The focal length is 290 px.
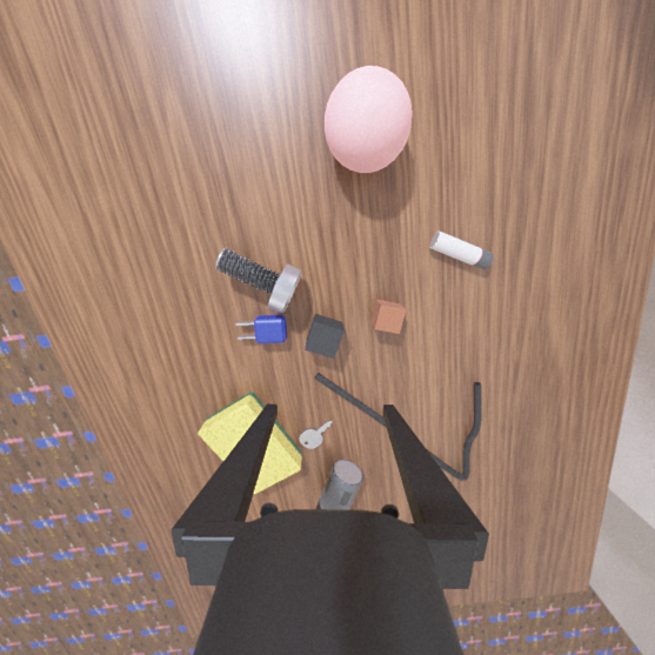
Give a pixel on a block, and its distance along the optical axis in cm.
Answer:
[388, 316], 23.8 cm

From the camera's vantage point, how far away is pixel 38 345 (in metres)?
0.99

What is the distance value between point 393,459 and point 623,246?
28.5 centimetres

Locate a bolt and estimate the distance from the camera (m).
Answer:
(261, 278), 0.223 m

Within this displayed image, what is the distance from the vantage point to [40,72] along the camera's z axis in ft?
0.67

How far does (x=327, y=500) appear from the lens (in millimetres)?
290

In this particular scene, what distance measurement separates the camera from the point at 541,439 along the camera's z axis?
303mm

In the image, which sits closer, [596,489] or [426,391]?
[426,391]

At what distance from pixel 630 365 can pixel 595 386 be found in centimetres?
3.6

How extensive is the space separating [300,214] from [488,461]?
31.8 cm

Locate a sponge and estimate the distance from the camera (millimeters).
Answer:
(235, 425), 263 millimeters

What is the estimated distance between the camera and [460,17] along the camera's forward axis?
196mm

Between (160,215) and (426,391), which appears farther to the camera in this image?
(426,391)

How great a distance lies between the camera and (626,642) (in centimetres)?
154.2

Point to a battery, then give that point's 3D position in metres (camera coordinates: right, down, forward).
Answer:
(341, 486), at (0.014, 0.154, 0.279)

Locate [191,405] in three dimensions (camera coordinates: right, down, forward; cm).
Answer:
(-13.5, 7.7, 28.6)

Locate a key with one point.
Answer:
(313, 435)

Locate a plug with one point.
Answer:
(267,328)

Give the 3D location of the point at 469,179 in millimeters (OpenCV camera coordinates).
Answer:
(112, -117, 227)

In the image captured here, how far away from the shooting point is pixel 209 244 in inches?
9.42

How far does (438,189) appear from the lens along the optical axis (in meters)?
0.23

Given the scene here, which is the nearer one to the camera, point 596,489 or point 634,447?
point 596,489

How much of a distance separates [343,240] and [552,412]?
27.3 centimetres
